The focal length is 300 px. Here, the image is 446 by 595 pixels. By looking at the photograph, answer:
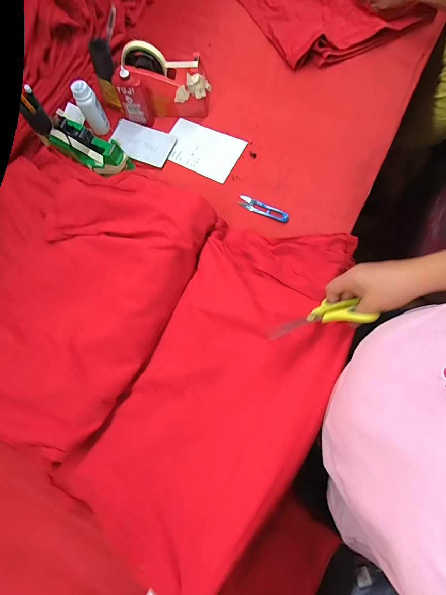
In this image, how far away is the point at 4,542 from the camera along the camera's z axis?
0.47 metres

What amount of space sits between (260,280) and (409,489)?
0.35 m

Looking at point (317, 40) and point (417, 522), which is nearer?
point (417, 522)

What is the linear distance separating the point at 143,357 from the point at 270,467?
9.64 inches

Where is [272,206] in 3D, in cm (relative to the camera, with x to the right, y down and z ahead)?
(9.8, -17.9, 58.9)

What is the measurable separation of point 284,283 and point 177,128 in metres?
0.42

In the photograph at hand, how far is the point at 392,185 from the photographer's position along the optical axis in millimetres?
1434

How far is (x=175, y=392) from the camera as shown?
18.96 inches

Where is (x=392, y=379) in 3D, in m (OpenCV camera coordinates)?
(0.165, 0.080, 0.290)

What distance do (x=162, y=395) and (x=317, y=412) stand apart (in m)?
0.24

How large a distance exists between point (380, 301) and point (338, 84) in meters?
0.55

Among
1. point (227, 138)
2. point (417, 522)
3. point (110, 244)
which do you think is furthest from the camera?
point (227, 138)

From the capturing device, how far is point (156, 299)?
48.7 centimetres

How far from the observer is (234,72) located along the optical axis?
27.41 inches

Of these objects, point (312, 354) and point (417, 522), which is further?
point (312, 354)

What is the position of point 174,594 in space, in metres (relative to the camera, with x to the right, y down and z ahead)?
(-0.059, 0.359, 0.361)

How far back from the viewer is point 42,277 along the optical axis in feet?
1.68

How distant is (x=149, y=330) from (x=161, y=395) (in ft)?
0.35

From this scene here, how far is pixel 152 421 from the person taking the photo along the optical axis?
0.47 metres

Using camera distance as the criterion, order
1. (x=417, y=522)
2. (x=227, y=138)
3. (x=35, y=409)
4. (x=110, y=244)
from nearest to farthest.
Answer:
(x=417, y=522) < (x=35, y=409) < (x=110, y=244) < (x=227, y=138)

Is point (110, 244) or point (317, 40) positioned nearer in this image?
point (110, 244)

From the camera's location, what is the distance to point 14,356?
458 mm

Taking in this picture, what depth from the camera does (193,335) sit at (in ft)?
1.62
